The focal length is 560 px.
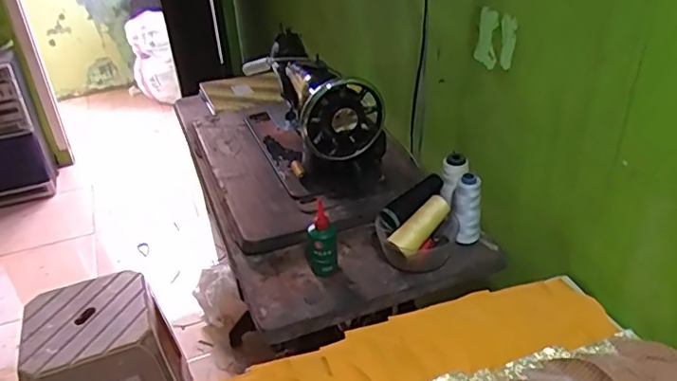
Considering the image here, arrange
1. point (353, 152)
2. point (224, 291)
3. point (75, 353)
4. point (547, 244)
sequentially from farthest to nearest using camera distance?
point (224, 291) > point (75, 353) > point (353, 152) > point (547, 244)

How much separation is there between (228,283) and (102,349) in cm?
60.4

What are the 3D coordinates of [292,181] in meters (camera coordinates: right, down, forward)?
(-0.087, -0.017, 1.064)

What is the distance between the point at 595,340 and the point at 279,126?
30.92 inches

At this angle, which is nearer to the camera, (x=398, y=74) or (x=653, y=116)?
(x=653, y=116)

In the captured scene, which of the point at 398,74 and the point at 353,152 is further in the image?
the point at 398,74

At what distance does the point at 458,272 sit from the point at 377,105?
0.984 ft

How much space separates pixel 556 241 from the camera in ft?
2.677

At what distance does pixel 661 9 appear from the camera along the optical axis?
573mm

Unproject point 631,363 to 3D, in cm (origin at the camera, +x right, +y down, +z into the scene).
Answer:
(34.5, 20.3, 66.1)

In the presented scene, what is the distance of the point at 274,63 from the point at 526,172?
1.840 ft

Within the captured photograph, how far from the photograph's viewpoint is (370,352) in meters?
0.689

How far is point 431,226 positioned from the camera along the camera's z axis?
2.796 feet

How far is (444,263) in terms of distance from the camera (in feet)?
2.801

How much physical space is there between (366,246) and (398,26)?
49.7cm

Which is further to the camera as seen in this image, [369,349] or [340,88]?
[340,88]

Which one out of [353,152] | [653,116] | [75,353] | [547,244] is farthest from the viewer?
[75,353]

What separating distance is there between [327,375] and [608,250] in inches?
15.54

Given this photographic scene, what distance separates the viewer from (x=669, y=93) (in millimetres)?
595

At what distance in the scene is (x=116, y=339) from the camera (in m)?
1.254

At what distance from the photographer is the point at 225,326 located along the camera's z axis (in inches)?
69.00

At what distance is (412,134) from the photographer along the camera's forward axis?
3.676 ft

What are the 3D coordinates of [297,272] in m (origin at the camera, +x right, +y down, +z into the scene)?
(-0.063, 0.125, 0.855)
